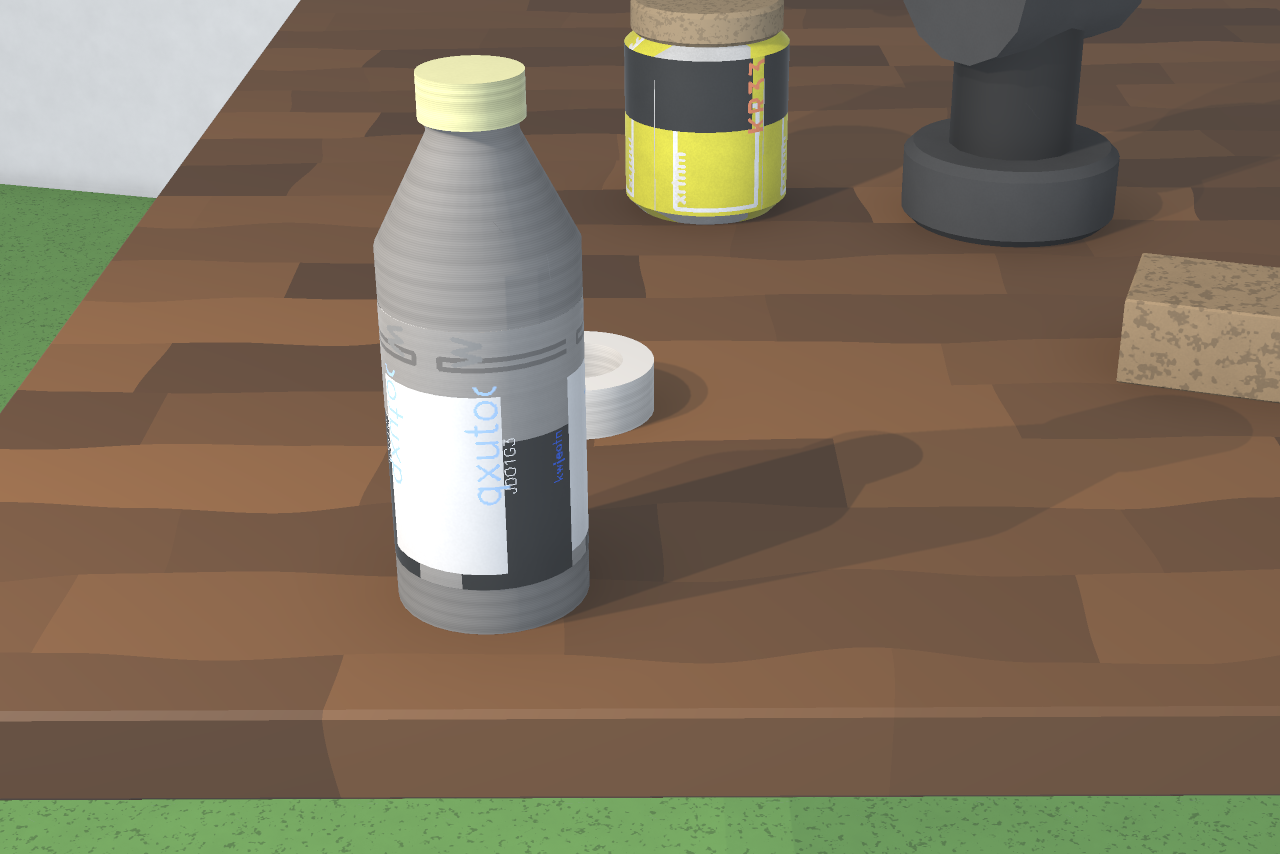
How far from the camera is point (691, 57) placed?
843 mm

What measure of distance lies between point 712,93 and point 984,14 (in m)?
0.123

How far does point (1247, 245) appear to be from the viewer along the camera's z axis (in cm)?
85.0

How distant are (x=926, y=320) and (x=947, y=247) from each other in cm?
8.8

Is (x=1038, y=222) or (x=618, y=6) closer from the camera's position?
(x=1038, y=222)

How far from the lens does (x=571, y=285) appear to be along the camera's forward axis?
53.0 centimetres

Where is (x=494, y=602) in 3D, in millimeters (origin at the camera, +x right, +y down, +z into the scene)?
(-42, 51, 554)

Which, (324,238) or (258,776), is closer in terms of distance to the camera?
(258,776)

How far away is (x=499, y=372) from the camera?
52.4 cm

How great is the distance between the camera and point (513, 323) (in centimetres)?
51.9

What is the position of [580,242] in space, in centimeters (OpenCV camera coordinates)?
(-1.7, -5.2, 53.4)

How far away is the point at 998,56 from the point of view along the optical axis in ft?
2.680

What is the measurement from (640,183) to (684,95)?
52mm

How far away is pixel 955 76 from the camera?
0.859 metres

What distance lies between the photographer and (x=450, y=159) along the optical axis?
51.2 cm

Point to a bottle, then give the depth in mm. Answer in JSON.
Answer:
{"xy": [483, 363], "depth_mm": 522}

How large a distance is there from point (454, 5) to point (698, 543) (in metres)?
0.761

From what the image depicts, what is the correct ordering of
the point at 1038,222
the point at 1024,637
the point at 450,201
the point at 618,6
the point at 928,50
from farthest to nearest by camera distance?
the point at 618,6 > the point at 928,50 > the point at 1038,222 > the point at 1024,637 > the point at 450,201
